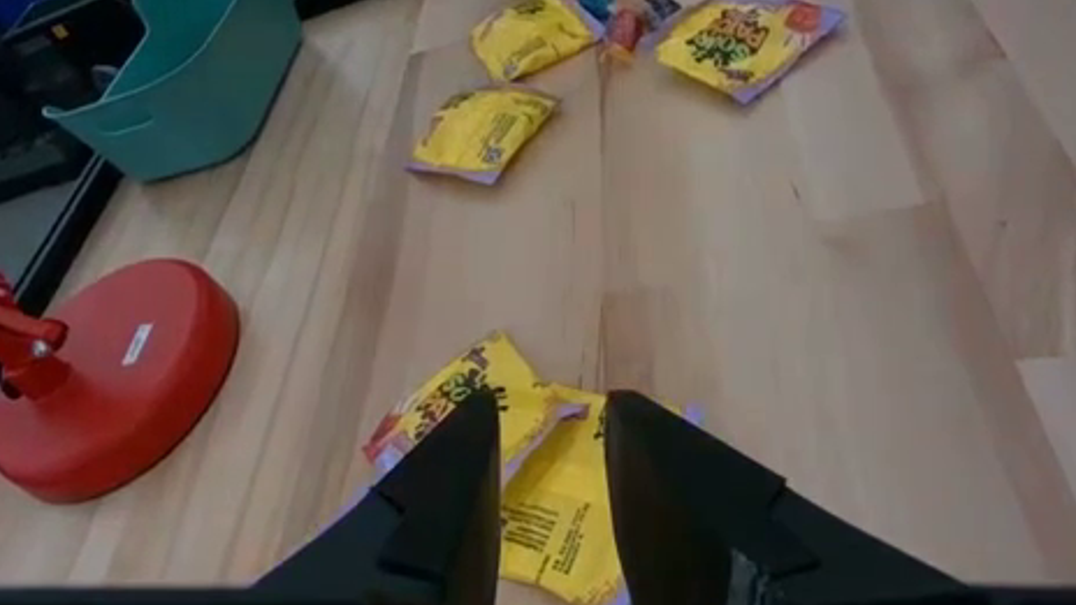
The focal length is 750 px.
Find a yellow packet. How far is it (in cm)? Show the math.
Pixel: (543, 28)
Endpoints: (481, 59), (581, 10)
Size in pixels = √((581 - 481)² + (59 - 10)²) = 111 px
Actual size ≈ 7.1 cm
Distance = focal length · actual size / size in pixels = 750 · 7.1 / 111 = 48.0 cm
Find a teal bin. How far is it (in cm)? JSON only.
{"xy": [177, 117], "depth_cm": 50.9}
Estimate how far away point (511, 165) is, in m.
0.415
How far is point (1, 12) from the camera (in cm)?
272.9
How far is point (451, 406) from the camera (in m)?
0.310
